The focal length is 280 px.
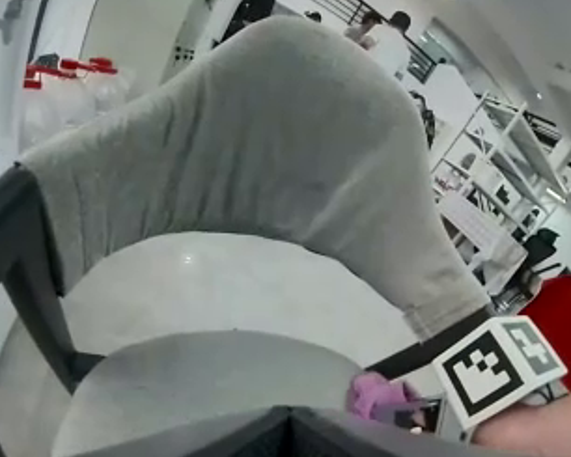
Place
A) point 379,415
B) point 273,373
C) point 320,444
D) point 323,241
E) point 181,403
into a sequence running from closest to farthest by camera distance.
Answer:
point 320,444
point 181,403
point 379,415
point 273,373
point 323,241

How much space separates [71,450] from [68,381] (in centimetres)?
11.4

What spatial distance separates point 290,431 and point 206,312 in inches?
34.53

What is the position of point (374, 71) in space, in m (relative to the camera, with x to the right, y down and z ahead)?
(0.111, -0.203, 0.336)

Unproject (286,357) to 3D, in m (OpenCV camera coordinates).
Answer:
(0.001, 0.170, 0.347)

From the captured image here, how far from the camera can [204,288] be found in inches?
38.99

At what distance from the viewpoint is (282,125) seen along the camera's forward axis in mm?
320

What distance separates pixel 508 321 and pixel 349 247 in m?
0.240

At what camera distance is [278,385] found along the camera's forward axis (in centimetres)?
29.8

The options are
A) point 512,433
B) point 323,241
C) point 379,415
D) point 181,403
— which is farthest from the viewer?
point 323,241

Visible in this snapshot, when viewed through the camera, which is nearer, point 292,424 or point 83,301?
point 292,424

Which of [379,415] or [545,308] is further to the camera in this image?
[545,308]

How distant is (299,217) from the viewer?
0.387 meters

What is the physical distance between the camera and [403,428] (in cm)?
22.1

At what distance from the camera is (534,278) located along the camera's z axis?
3041mm

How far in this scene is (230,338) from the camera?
336 millimetres

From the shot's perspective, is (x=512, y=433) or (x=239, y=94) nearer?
(x=512, y=433)

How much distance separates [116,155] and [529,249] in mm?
3685

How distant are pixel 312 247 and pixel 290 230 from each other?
0.150ft

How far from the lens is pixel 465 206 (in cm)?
256.7

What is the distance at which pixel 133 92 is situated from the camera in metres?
1.202

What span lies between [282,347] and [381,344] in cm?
108.8

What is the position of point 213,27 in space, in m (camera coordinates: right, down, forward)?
(-0.509, -1.462, 1.829)
